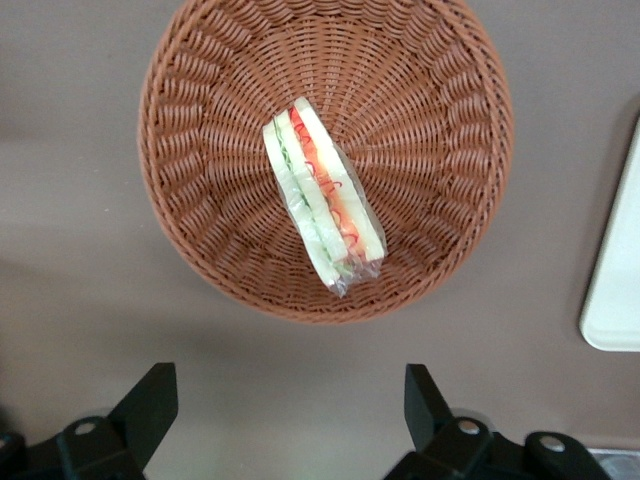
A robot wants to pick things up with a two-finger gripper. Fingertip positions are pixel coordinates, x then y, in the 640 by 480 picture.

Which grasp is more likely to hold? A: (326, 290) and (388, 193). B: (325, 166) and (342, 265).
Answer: A

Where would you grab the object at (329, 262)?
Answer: [[291, 243], [379, 191]]

